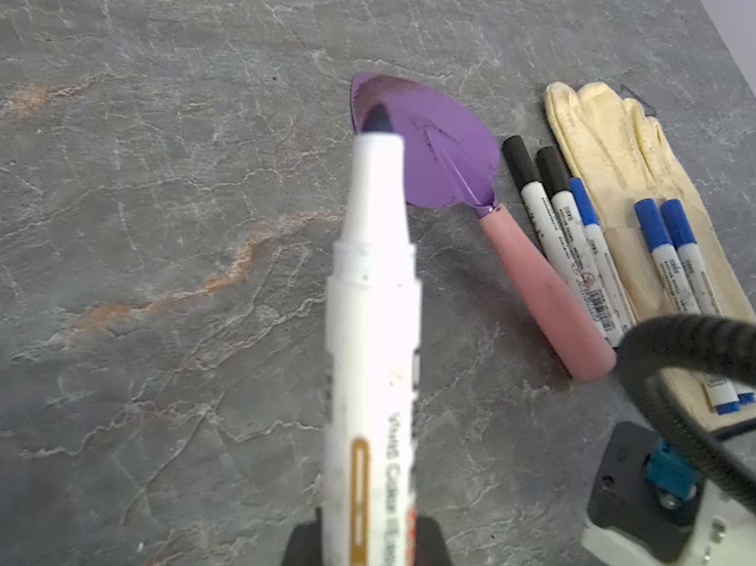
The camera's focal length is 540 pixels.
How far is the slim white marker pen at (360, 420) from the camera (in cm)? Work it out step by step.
Actual size ≈ 1.1 cm
Opposite edges: (329, 420), (412, 422)
Apparent size = sqrt((412 - 329)^2 + (422 - 420)^2) = 83 px
Distance from the camera = focal length * actual size / apparent size = 540 * 1.1 / 83 = 7.2 cm
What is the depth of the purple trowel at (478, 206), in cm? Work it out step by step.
Actual size ≈ 20.0 cm
Opposite edges: (381, 74), (603, 374)
Apparent size = sqrt((603 - 381)^2 + (374 - 74)^2) = 373 px
Distance from the camera = focal length * actual size / apparent size = 540 * 20.0 / 373 = 29.0 cm
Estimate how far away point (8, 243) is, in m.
0.210
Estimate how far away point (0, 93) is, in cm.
23.3
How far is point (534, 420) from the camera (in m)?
0.278
